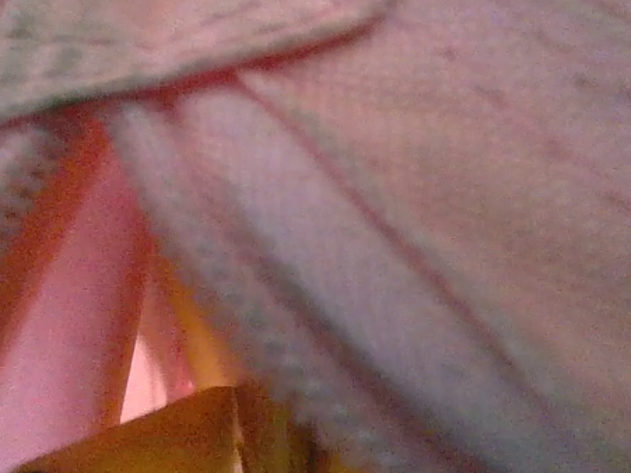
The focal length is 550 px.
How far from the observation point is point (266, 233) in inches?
2.71

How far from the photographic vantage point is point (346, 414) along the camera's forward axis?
0.065m

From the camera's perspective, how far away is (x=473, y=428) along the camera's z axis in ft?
0.206

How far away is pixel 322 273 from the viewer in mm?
67

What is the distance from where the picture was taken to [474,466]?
6.6 centimetres

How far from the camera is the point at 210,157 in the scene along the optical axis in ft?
0.241

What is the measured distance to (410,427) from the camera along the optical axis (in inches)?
2.57
